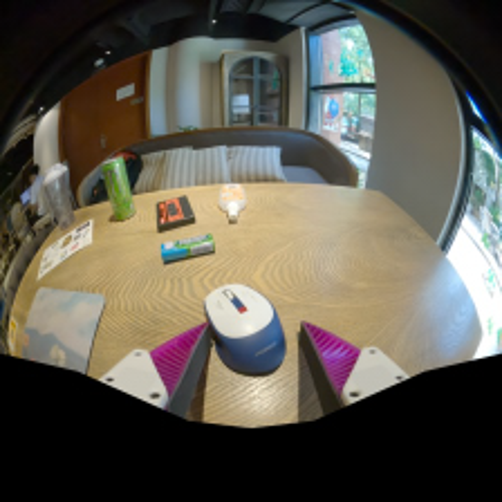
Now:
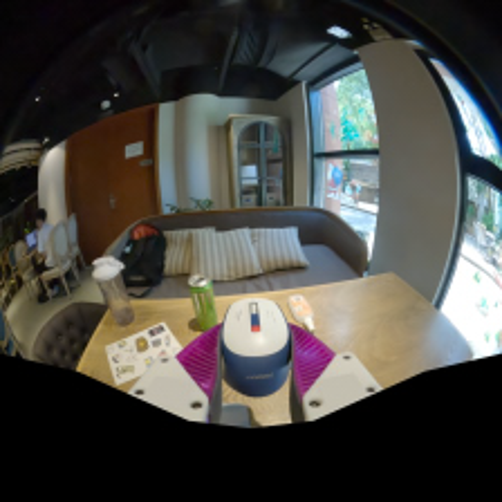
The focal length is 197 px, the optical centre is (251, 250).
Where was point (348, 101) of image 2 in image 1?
[347, 44]
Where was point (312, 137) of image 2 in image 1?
[309, 73]
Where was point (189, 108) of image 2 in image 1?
[182, 50]
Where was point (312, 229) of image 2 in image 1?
[296, 150]
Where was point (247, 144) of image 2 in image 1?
[240, 76]
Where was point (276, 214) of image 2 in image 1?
[258, 133]
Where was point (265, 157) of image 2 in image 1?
[260, 90]
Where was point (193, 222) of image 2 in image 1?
[170, 144]
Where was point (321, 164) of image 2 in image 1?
[318, 97]
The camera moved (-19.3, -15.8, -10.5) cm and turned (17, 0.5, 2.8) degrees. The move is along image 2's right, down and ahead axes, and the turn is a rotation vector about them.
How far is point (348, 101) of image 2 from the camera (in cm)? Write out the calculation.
Same point in image 1: (347, 44)
Lens distortion: too large to triangulate
Depth by eye ≈ 137.9 cm
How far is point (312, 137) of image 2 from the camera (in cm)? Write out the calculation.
Same point in image 1: (309, 73)
Lens distortion: too large to triangulate
Depth by eye ≈ 205.9 cm
